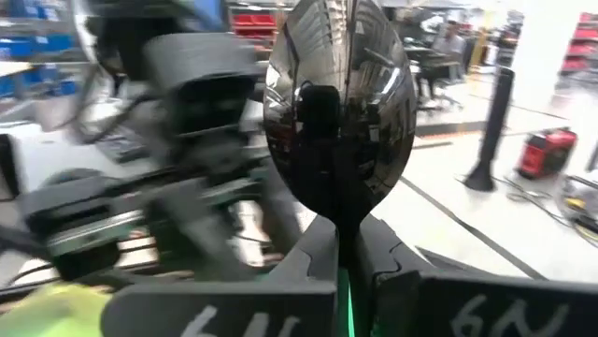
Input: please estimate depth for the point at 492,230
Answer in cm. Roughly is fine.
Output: 213 centimeters
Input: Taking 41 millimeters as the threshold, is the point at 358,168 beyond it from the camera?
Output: yep
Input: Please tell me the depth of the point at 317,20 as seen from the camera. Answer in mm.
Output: 74 millimeters
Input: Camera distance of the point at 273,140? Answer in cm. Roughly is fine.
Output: 8 centimeters
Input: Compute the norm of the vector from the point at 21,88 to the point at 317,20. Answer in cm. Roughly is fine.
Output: 364 centimeters
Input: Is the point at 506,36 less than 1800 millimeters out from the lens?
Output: nope
